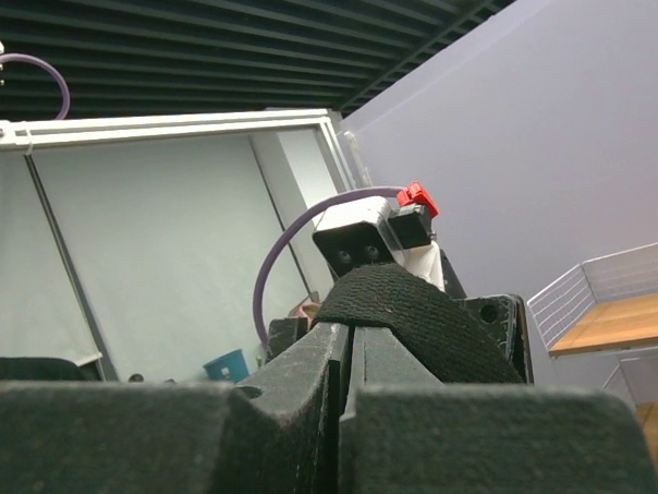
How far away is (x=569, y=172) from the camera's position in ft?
2.28

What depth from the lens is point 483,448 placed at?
0.03m

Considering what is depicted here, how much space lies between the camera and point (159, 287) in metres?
2.69

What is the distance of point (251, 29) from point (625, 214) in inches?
89.75

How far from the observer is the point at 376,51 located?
3.19 meters

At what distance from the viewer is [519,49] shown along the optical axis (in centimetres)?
72.1

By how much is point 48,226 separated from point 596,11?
2567mm

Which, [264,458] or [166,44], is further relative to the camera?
[166,44]

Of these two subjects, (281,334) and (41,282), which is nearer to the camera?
(281,334)

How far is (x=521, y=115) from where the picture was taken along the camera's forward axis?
0.74m

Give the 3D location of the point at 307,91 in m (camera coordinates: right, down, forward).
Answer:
(-0.142, -1.086, 3.309)

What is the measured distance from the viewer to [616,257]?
66.1 centimetres

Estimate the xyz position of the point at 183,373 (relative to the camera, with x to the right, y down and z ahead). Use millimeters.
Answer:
(-771, 676, 2622)

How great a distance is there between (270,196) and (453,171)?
2.65 meters

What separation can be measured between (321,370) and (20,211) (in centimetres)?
277.5

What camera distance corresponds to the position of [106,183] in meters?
2.70

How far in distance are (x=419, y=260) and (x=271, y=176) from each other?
3.25m

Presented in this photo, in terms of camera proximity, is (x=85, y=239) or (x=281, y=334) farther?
(x=85, y=239)

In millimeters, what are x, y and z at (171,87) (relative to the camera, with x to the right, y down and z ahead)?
(-867, -884, 2702)

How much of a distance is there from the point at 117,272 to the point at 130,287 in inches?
4.04

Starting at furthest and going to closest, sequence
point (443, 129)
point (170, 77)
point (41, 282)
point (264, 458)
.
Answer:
point (170, 77) > point (41, 282) > point (443, 129) > point (264, 458)

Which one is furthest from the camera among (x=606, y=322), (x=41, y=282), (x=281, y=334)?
(x=41, y=282)

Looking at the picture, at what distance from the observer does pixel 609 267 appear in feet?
2.20
